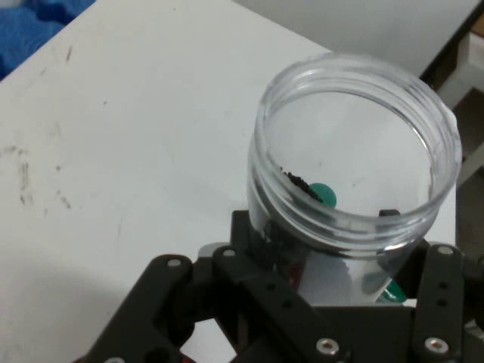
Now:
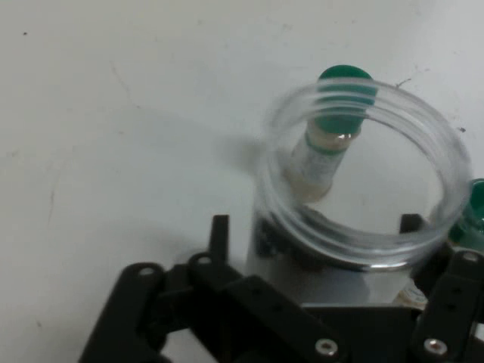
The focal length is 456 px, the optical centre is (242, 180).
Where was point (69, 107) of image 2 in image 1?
[133, 165]
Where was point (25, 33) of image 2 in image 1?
[105, 103]
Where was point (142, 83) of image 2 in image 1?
[183, 155]
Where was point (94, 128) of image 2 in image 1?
[149, 184]
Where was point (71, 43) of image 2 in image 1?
[137, 117]
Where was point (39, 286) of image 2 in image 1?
[108, 288]
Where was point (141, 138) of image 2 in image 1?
[179, 196]
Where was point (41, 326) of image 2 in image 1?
[108, 314]
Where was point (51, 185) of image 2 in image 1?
[118, 220]
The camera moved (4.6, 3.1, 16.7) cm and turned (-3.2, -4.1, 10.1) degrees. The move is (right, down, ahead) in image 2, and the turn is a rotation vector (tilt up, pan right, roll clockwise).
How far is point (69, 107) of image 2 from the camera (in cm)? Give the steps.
In image 1: (133, 165)
Lens distortion: small
Without the rotation = (133, 165) rotated by (3.2, 4.1, -10.1) degrees = (163, 156)
Shift in x = 163 − 69 = 94 px
Pixels from centre = 163 − 242 = -79 px
Depth = (focal length × move right − pixels from centre × move ahead) / shift = (456 × 4.6 − (-79) × 16.7) / 94 = (2097.6 − (-1319.3)) / 94 = 3416.9 / 94 = 36.4 cm
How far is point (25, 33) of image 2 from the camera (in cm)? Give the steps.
In image 1: (105, 103)
Lens distortion: small
Without the rotation = (105, 103) rotated by (3.2, 4.1, -10.1) degrees = (125, 101)
Shift in x = 125 − 25 = 100 px
Pixels from centre = 125 − 242 = -117 px
Depth = (focal length × move right − pixels from centre × move ahead) / shift = (456 × 4.6 − (-117) × 16.7) / 100 = (2097.6 − (-1953.9)) / 100 = 4051.5 / 100 = 40.5 cm
